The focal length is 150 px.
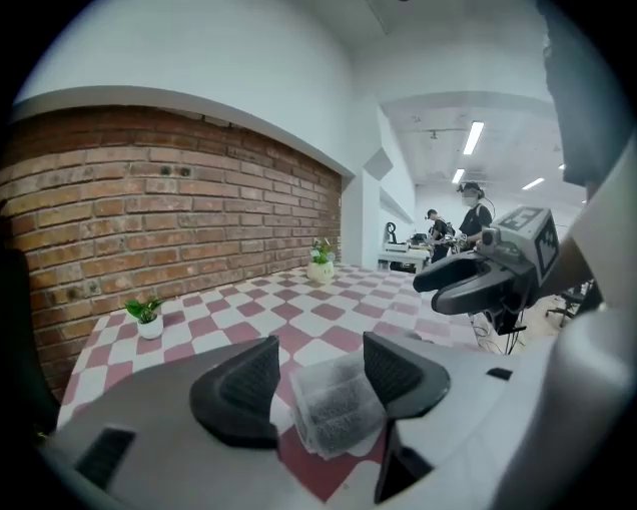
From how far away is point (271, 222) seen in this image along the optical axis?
73.5 centimetres

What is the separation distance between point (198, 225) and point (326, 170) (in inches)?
35.34

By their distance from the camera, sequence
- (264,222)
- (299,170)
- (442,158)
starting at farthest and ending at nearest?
(442,158) → (299,170) → (264,222)

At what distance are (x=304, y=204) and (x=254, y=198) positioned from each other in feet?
1.101

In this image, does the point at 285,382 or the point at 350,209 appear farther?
the point at 350,209

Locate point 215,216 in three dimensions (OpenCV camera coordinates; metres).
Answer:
(-0.403, -0.152, 0.524)

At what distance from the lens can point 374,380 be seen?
73mm

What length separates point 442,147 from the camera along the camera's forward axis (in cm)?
240.6

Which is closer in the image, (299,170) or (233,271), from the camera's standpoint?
(233,271)

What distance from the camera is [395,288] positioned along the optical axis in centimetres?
55.7

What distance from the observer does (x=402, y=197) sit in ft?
8.876

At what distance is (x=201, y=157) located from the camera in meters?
0.438

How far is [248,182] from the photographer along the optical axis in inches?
24.14

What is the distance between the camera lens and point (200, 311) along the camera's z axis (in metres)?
0.358

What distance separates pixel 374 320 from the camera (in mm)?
348

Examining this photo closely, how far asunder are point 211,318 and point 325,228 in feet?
2.931

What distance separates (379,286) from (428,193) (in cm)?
549.9

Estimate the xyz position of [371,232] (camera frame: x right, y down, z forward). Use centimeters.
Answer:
(45.6, -19.3, 126.7)

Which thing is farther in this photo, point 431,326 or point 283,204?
point 283,204

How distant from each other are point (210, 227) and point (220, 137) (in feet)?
1.250

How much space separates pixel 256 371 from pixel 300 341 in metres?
0.246

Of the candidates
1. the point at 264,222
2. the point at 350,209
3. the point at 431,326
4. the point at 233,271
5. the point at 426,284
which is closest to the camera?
the point at 426,284

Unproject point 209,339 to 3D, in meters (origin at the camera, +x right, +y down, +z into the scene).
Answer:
(-0.231, 0.177, 0.256)
